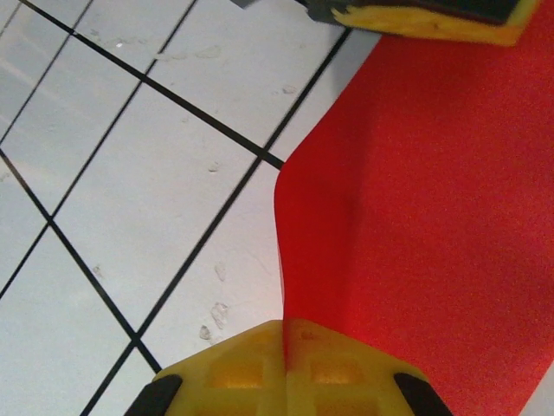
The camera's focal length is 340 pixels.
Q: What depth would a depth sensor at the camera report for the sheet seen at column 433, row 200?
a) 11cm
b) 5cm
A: a) 11cm
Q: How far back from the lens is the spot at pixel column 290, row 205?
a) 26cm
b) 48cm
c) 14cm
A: c) 14cm
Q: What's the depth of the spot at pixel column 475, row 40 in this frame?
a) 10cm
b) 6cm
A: a) 10cm
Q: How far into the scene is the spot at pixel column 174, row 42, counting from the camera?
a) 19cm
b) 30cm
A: a) 19cm
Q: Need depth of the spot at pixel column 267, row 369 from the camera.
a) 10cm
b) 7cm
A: b) 7cm
